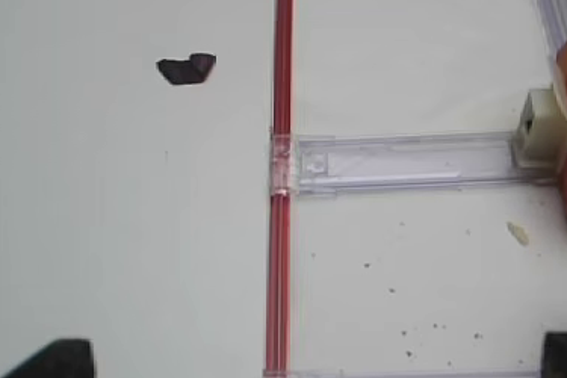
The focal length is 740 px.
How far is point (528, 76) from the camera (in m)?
0.434
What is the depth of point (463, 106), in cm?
42.5
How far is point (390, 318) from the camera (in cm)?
35.7
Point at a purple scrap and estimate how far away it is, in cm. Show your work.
Location: (186, 67)
Edge pixels: (160, 73), (213, 66)
Apparent size = √((213 − 160)² + (73 − 66)²) = 53 px
Real size ≈ 3.2 cm
Depth = focal length × real size ÷ apparent size = 740 × 3.2 ÷ 53 = 44.7 cm
